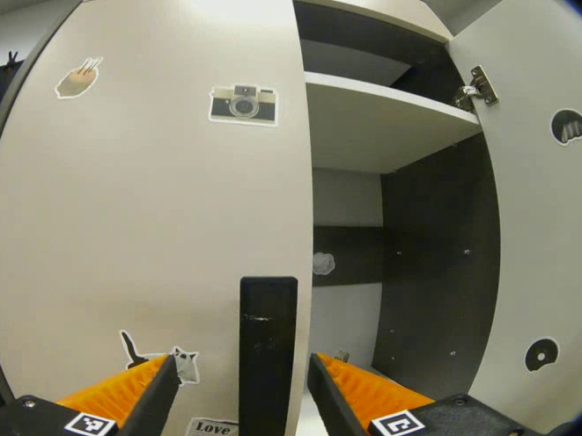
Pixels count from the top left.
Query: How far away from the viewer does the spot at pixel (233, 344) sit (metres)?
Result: roughly 0.17 metres
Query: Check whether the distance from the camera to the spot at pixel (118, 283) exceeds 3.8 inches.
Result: yes
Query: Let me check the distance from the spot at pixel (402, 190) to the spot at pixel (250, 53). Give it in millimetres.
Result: roughly 371 millimetres
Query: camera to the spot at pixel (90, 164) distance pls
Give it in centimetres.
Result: roughly 15 centimetres
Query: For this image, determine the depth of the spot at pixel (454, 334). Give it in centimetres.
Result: roughly 31 centimetres
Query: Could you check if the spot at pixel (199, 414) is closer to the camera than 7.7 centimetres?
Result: no
